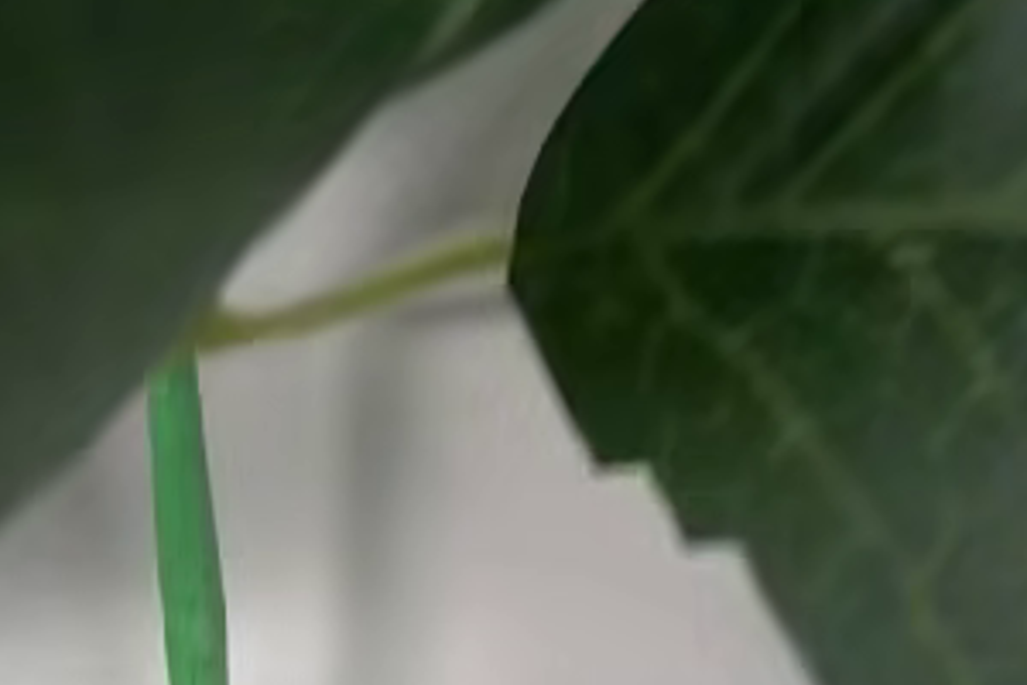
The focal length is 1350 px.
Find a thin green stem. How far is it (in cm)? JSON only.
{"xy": [470, 255], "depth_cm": 9.6}
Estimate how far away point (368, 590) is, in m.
0.108
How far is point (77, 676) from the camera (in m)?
0.116
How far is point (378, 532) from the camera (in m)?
0.106
